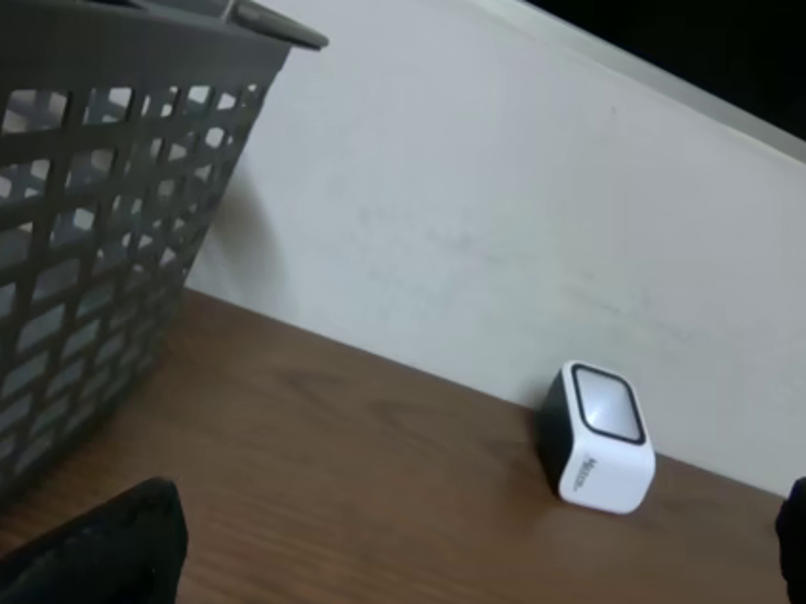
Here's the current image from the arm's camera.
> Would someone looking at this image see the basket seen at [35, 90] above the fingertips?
yes
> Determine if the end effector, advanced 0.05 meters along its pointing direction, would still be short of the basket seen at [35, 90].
yes
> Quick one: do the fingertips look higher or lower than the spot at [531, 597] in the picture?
higher
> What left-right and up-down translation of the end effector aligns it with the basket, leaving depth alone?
left by 0.118 meters, up by 0.050 meters
